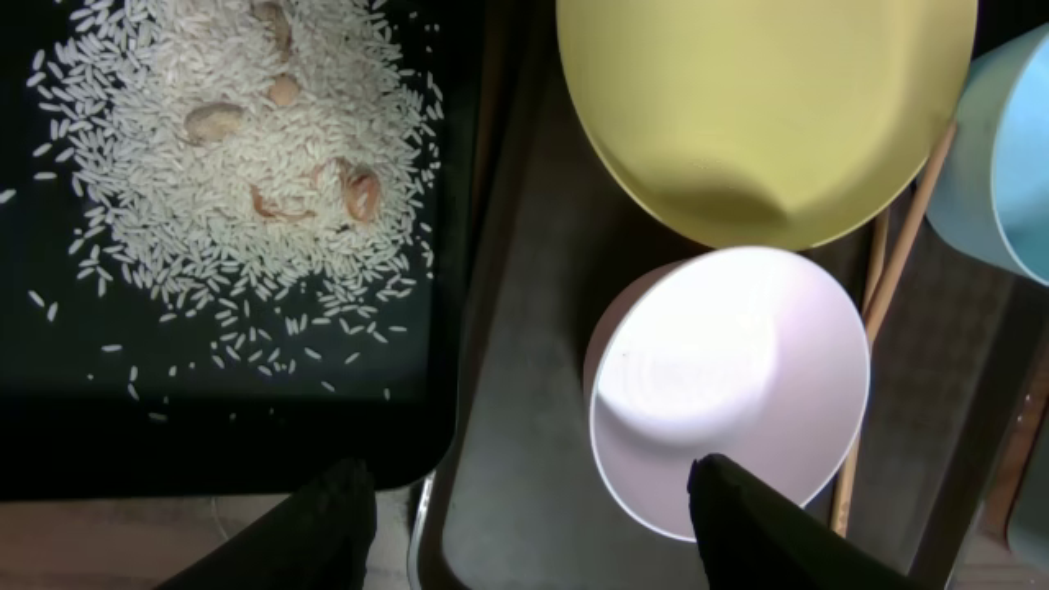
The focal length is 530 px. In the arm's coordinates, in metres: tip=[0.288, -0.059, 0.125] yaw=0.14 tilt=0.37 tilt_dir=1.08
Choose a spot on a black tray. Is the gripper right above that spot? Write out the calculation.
Black tray: pixel (253, 435)
Where the gripper would land: (461, 342)
Error right in the image ~ -0.079 m
Error up in the image ~ -0.039 m
Image right, in the arm's axes = (cos(yaw), sin(yaw)) = (cos(0.14), sin(0.14)) = (0.990, 0.140)
Image up, in the arm's axes = (-sin(yaw), cos(yaw)) = (-0.140, 0.990)
Move = error right * image right + error up * image up = -0.079 * (0.990, 0.140) + (-0.039) * (-0.140, 0.990) = (-0.073, -0.050) m
Target = tip + move = (0.288, -0.059) + (-0.073, -0.050) = (0.215, -0.109) m
Distance to move = sqrt((-0.073)**2 + (-0.050)**2) = 0.088 m
Lined up (within 0.02 m)? 0.088 >= 0.02, so no
